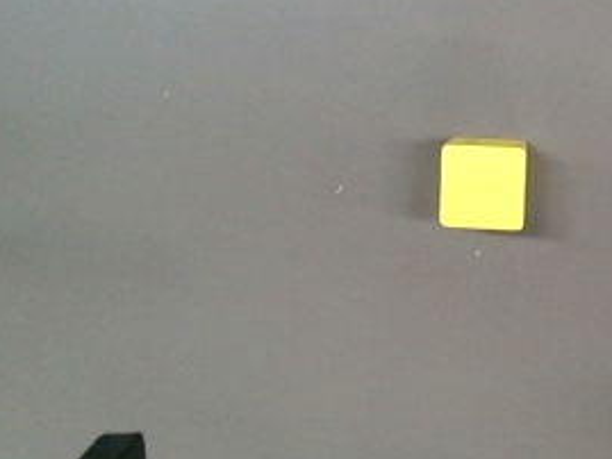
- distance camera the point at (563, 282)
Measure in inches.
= 21.9
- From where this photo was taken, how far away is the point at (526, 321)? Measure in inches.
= 22.4
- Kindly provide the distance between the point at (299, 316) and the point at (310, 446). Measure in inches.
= 3.6
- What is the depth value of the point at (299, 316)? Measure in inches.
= 23.9
